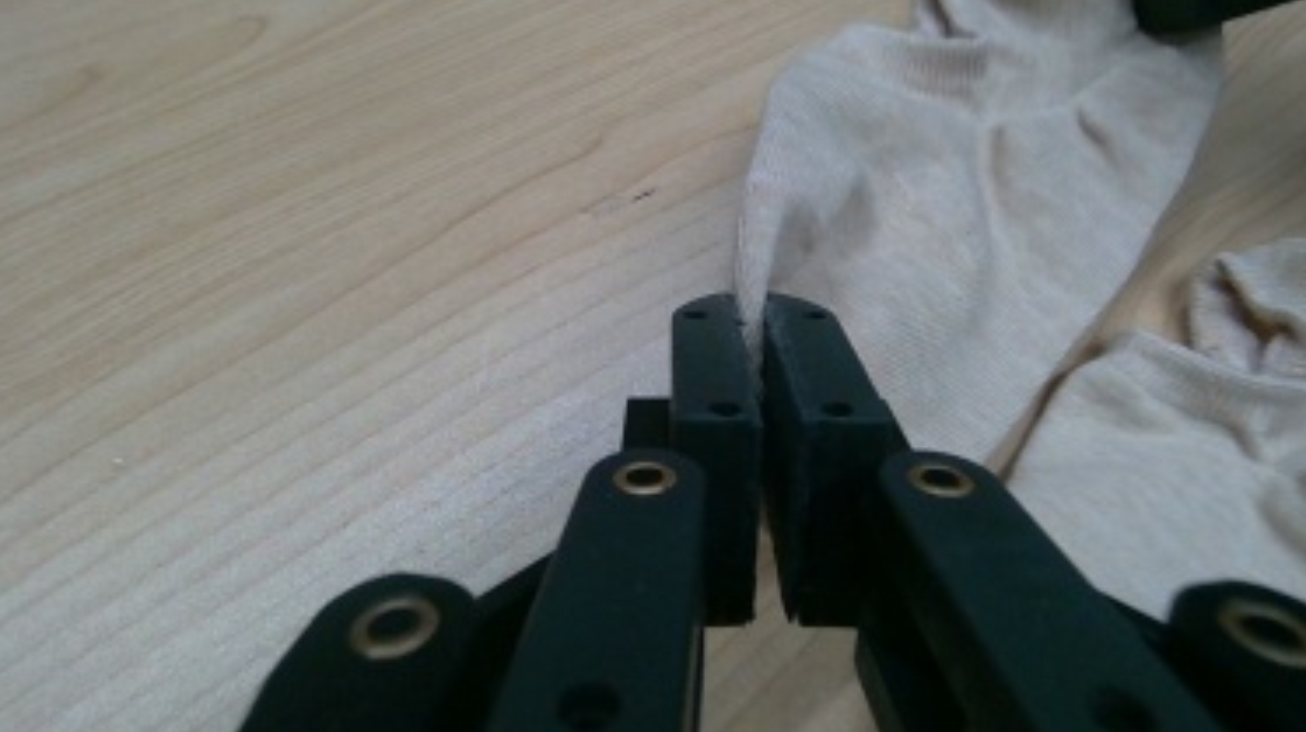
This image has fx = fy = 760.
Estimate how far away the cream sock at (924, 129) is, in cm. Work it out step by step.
Physical size ~ 8.8 cm
Edge pixels: (803, 58), (1135, 253)
Size in the image = sqrt((1135 - 803)**2 + (253 - 58)**2) = 385 px
Depth = focal length * physical size / size in the image = 760 * 8.8 / 385 = 17.4 cm
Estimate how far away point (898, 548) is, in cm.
6.7
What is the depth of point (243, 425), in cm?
14.3
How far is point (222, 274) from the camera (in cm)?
16.1
